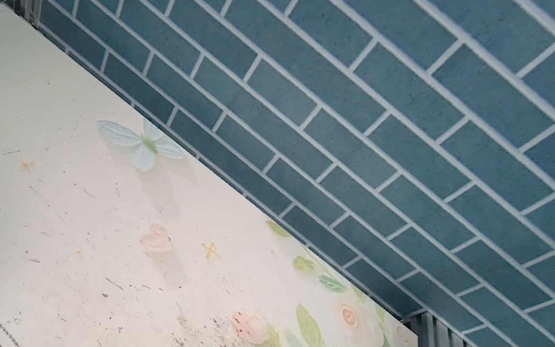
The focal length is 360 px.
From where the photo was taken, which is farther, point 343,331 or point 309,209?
point 309,209

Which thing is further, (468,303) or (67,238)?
(468,303)

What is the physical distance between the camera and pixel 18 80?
0.365 meters

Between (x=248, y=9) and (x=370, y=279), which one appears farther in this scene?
(x=370, y=279)

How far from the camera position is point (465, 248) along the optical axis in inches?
21.22

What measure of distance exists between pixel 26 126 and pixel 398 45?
39.3cm

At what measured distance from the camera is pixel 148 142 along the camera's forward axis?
439mm

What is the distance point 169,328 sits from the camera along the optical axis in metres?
0.302

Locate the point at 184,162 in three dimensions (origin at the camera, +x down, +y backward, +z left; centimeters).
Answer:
(-1.3, -46.1, 12.1)

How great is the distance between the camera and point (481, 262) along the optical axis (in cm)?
54.3

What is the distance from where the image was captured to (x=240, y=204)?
18.84 inches

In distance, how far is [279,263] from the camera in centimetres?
45.6

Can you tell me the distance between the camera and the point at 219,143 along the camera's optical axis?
53.3 centimetres

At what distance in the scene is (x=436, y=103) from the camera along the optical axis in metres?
0.464

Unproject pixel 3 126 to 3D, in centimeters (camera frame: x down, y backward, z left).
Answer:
(-4.8, -31.8, 27.1)

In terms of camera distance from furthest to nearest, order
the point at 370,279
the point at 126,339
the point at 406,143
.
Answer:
the point at 370,279 > the point at 406,143 > the point at 126,339

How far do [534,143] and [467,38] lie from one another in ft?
0.424

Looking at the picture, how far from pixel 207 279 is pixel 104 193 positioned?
138mm

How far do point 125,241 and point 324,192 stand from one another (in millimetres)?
297

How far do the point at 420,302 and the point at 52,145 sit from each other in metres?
0.551

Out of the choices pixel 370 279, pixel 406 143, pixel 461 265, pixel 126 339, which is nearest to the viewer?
pixel 126 339

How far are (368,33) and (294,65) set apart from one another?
0.079 m

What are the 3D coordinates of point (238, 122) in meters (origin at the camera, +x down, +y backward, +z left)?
(-0.062, -0.512, 0.058)
